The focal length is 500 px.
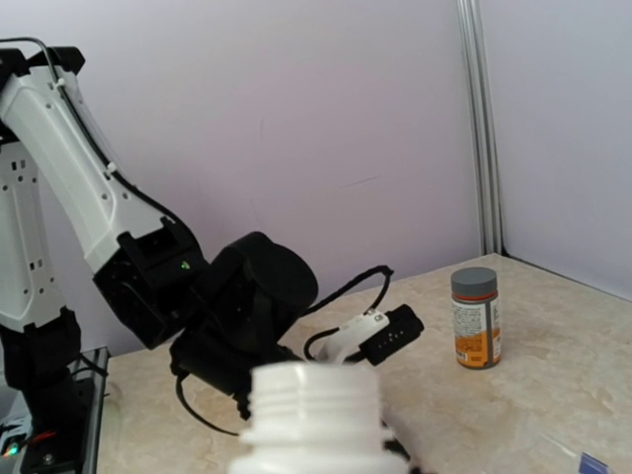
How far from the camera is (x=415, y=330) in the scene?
392 mm

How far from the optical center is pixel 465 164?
93.5 cm

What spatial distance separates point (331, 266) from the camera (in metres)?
0.876

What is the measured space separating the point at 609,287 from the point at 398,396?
16.49 inches

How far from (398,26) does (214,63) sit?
330 millimetres

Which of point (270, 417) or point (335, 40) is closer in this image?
point (270, 417)

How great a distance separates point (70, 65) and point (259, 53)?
15.84 inches

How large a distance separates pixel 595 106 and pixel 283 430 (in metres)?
0.747

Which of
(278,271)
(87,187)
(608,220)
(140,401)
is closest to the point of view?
(278,271)

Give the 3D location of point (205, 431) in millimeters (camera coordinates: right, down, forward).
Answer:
(-114, 210, 521)

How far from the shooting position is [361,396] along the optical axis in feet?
0.283

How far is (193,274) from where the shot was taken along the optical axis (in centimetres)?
37.8

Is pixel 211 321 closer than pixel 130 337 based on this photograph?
Yes

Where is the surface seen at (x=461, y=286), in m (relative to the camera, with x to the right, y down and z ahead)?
(0.163, 0.053, 0.532)

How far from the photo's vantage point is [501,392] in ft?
1.645

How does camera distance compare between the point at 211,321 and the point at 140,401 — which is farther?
the point at 140,401

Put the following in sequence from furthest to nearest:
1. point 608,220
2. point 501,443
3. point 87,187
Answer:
point 608,220 → point 501,443 → point 87,187

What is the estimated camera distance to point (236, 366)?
36.0 cm

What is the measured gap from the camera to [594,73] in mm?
644

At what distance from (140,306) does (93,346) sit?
48.5cm

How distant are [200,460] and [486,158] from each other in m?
0.735

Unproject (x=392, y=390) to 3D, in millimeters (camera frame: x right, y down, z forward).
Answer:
(91, 171, 545)

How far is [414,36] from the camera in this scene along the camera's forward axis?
0.849m
